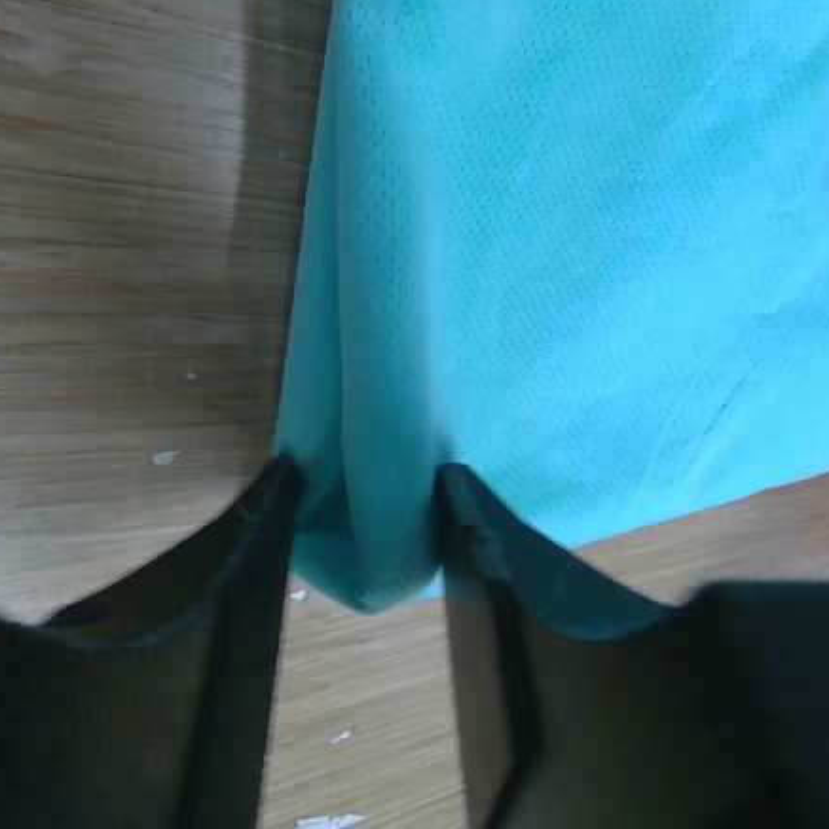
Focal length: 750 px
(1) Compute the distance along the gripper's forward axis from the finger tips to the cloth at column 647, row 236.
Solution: 0.037 metres
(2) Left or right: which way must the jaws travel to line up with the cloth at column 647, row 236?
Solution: Right
